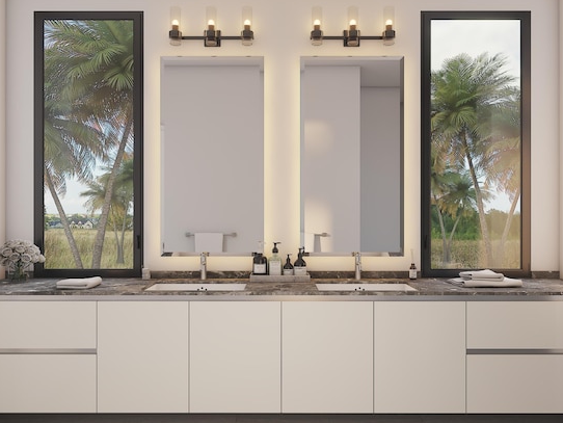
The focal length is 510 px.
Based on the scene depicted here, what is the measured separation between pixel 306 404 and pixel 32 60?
9.53 ft

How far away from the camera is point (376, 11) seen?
11.6 feet

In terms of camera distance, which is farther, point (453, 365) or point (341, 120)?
point (341, 120)

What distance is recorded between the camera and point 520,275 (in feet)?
11.5

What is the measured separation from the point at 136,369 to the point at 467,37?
3.04 meters

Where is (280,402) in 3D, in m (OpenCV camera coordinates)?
(0.00, 1.08, 2.87)

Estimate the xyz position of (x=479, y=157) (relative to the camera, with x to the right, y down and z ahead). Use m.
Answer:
(1.36, -0.37, 3.53)

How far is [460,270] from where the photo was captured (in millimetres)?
3523

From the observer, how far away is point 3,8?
3499mm

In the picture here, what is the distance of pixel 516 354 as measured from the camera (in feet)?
9.49

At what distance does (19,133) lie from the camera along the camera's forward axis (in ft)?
11.5

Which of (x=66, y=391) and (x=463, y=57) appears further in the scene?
(x=463, y=57)

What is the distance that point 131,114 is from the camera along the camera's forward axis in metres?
3.52

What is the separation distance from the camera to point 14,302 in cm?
286

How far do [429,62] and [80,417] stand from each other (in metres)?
3.30

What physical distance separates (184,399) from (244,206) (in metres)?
1.29

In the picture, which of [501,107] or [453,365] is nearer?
[453,365]

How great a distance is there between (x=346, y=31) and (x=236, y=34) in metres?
0.75

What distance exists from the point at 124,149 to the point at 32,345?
140cm

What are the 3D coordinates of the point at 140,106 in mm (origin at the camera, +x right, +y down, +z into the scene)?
(-968, -721, 3512)

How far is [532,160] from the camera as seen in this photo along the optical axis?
352cm
